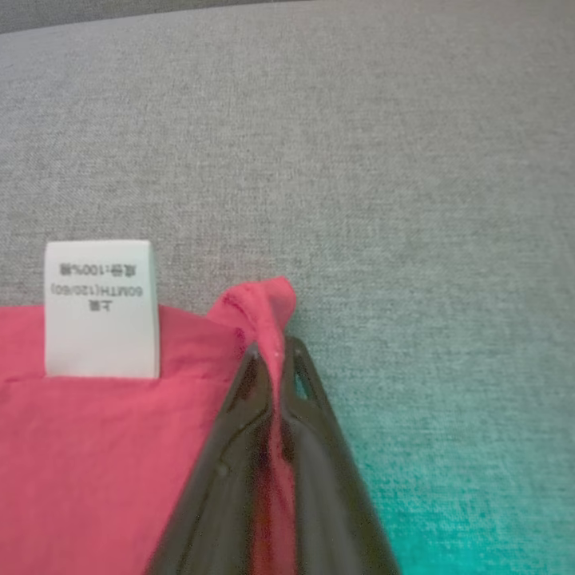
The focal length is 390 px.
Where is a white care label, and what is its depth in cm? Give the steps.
Location: (101, 330)
Edges: (101, 240), (102, 376)
Size in pixels = √((102 - 101)² + (376 - 240)²) = 136 px
Real size ≈ 3.2 cm
Depth = focal length × real size / size in pixels = 390 × 3.2 / 136 = 9.2 cm
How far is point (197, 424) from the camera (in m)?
0.09
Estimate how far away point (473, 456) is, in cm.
9.3
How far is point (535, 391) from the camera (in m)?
0.10
